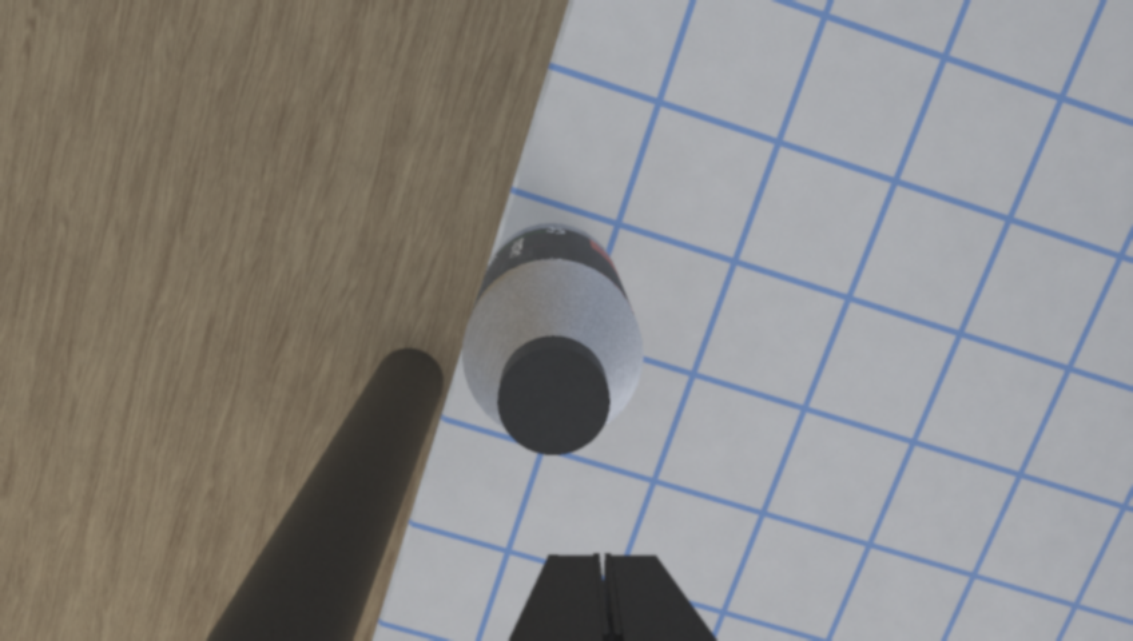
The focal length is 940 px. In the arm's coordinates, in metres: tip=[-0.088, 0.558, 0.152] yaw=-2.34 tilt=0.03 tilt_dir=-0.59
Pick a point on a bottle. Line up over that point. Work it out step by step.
Bottle: at (552, 339)
Going straight down, the gripper lands at: (578, 387)
Offset right in the picture ≈ -0.008 m
Offset up in the picture ≈ 0.011 m
Picture right, in the arm's axes = (cos(yaw), sin(yaw)) = (cos(-2.34), sin(-2.34)) = (-0.696, -0.718)
Picture up, in the arm's axes = (-sin(yaw), cos(yaw)) = (0.718, -0.696)
Move = offset right × picture right + offset up × picture up = -0.008 × (-0.696, -0.718) + 0.011 × (0.718, -0.696) = (0.013, -0.002) m
Goal = tip + move = (-0.088, 0.558) + (0.013, -0.002) = (-0.075, 0.556) m
Length of the move = √(0.013² + (-0.002)²) = 0.013 m
Lined up before moving (within 0.02 m)? 0.013 < 0.02, so yes
